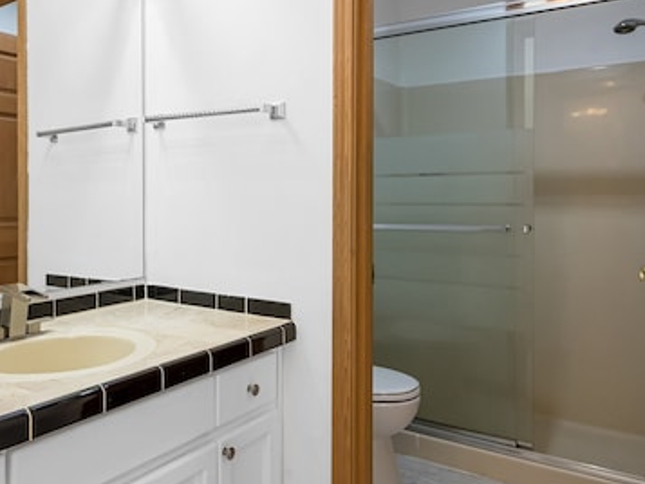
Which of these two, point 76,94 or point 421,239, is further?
point 421,239

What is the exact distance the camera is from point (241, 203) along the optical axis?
5.71 ft

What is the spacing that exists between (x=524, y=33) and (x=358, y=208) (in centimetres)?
181

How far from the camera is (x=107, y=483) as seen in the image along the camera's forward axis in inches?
43.0

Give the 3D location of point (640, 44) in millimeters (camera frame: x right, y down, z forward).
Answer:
(1524, -967, 2969)

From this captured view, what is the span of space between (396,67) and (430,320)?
1.36m

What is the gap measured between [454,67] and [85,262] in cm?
210

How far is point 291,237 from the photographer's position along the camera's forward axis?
65.5 inches

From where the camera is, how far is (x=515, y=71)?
9.45ft

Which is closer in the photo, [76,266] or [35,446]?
[35,446]

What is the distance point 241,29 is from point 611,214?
7.17 feet

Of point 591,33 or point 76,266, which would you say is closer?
point 76,266

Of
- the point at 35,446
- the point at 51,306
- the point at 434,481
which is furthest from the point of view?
the point at 434,481

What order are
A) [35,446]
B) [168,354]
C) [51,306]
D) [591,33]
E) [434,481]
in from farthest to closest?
[591,33] > [434,481] > [51,306] > [168,354] > [35,446]

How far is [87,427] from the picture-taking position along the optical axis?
1040 mm

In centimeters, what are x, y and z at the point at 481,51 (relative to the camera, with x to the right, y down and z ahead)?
(77, -95, 291)

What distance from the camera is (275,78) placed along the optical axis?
5.49 feet

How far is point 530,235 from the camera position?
2920 mm

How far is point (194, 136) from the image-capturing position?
1830 millimetres

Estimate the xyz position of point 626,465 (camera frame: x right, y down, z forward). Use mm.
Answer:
(1394, 1042, 2870)

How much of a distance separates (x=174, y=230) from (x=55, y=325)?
512 millimetres

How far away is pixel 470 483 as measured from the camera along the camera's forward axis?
2.56m

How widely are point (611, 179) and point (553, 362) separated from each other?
0.96 metres
